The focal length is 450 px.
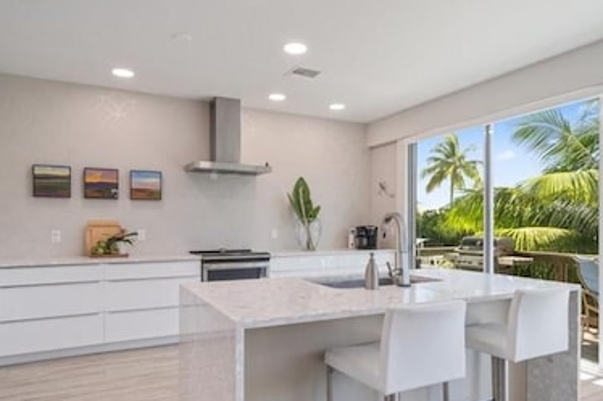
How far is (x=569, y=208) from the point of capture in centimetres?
364

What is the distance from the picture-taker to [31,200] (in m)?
4.35

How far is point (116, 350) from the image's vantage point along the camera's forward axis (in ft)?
13.5

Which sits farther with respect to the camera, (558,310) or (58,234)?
(58,234)

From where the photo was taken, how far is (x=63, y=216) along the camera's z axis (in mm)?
4455

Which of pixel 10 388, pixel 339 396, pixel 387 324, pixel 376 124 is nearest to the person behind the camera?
pixel 387 324

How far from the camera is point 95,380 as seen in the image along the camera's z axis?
335cm

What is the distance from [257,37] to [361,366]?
8.38ft

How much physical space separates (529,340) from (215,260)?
312 centimetres

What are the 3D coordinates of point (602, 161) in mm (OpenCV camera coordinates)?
(2333, -290, 3411)

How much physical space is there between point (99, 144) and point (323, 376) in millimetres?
3635

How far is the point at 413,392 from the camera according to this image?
7.24ft

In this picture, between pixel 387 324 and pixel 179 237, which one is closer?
pixel 387 324

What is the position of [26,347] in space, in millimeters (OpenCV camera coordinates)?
(-2261, 1225, 3727)

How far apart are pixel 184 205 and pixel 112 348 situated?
64.3 inches

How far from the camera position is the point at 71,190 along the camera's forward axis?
449 cm

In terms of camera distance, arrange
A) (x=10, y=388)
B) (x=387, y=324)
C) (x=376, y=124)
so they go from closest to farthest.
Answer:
(x=387, y=324) < (x=10, y=388) < (x=376, y=124)

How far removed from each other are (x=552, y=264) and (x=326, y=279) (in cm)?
233

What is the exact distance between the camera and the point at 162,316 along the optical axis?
167 inches

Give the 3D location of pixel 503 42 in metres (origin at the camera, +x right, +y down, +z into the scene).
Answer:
(1.52, -1.17, 3.40)

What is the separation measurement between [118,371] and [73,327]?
658 mm

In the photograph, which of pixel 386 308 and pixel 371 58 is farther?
pixel 371 58

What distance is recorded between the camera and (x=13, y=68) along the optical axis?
414 cm
